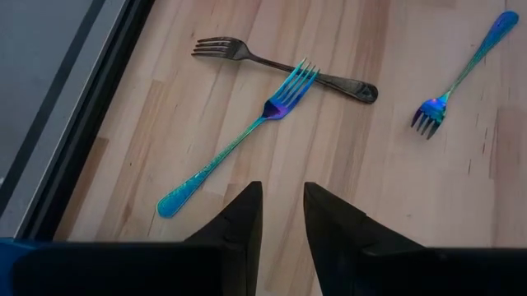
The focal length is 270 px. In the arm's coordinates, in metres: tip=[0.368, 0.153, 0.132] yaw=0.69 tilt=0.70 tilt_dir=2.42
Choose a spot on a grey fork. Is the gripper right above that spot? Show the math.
Grey fork: pixel (280, 67)
Going straight down, the gripper lands at: (297, 223)
Error right in the image ≈ -0.010 m
Error up in the image ≈ 0.157 m
Image right, in the arm's axes = (cos(yaw), sin(yaw)) = (cos(0.69), sin(0.69)) = (0.771, 0.637)
Image up, in the arm's axes = (-sin(yaw), cos(yaw)) = (-0.637, 0.771)
Move = error right · image right + error up · image up = -0.010 · (0.771, 0.637) + 0.157 · (-0.637, 0.771) = (-0.108, 0.115) m
Target = tip + move = (0.368, 0.153) + (-0.108, 0.115) = (0.260, 0.268) m
Distance to move = √((-0.108)² + 0.115²) = 0.158 m
Lined up (within 0.02 m)? 0.158 ≥ 0.02, so no
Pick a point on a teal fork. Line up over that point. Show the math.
Teal fork: pixel (239, 141)
Going straight down, the gripper lands at: (297, 223)
Error right in the image ≈ -0.054 m
Error up in the image ≈ 0.079 m
Image right, in the arm's axes = (cos(yaw), sin(yaw)) = (cos(0.69), sin(0.69)) = (0.771, 0.637)
Image up, in the arm's axes = (-sin(yaw), cos(yaw)) = (-0.637, 0.771)
Move = error right · image right + error up · image up = -0.054 · (0.771, 0.637) + 0.079 · (-0.637, 0.771) = (-0.092, 0.027) m
Target = tip + move = (0.368, 0.153) + (-0.092, 0.027) = (0.276, 0.180) m
Distance to move = √((-0.092)² + 0.027²) = 0.096 m
Lined up before the move (within 0.02 m)? 0.096 ≥ 0.02, so no
